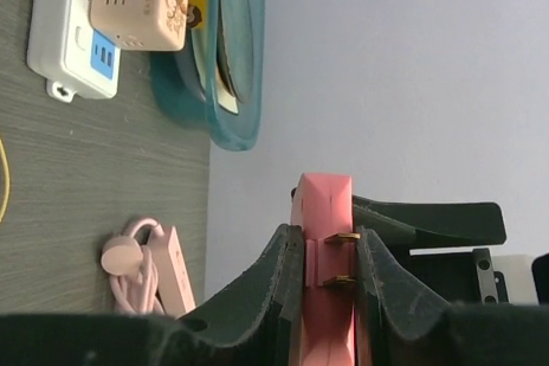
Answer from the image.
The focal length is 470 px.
The lateral move that lines the hand up with the beige adapter at x=139, y=5 is 149 mm left.
For alignment with the white adapter at x=78, y=59, the direction of travel is left.
To be level with the white adapter at x=78, y=59, the gripper must still advance 214 mm.
Depth-wise, along the approach, the beige adapter at x=139, y=5 lies in front of the fingers by 253 mm.
Straight-line range from the fingertips to the pink adapter at x=322, y=200: 12 mm.
